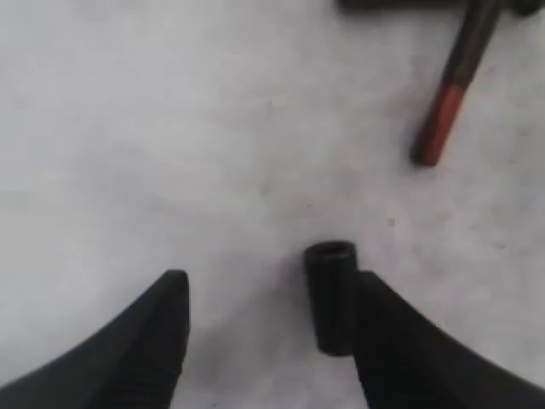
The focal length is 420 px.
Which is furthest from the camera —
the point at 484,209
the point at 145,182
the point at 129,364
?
the point at 484,209

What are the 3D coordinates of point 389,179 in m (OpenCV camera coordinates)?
(0.042, -0.002, 0.151)

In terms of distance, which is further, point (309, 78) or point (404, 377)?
point (309, 78)

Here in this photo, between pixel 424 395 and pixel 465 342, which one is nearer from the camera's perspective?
pixel 424 395

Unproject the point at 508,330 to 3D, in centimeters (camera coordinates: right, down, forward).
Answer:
(9.5, 5.8, 17.0)

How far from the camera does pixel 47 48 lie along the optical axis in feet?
0.408

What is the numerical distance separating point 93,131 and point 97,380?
0.277 feet

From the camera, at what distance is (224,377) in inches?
5.85

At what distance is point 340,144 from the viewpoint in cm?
14.6

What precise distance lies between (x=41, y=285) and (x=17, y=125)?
5.0cm

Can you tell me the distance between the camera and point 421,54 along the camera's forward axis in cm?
14.7

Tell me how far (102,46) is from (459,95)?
114 mm

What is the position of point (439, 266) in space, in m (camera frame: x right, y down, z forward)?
(0.063, 0.031, 0.160)

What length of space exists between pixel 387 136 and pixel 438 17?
0.146 ft

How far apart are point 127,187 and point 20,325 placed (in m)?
0.055

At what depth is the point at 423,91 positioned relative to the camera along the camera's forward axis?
149 millimetres

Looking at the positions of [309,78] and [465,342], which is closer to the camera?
[309,78]

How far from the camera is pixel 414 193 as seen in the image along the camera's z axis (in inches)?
6.05

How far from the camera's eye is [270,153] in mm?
141

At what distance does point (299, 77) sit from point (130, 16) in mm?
55

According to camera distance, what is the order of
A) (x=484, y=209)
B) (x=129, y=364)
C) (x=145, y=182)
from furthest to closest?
1. (x=484, y=209)
2. (x=145, y=182)
3. (x=129, y=364)

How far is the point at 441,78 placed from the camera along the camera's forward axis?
0.142 metres

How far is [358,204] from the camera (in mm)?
150
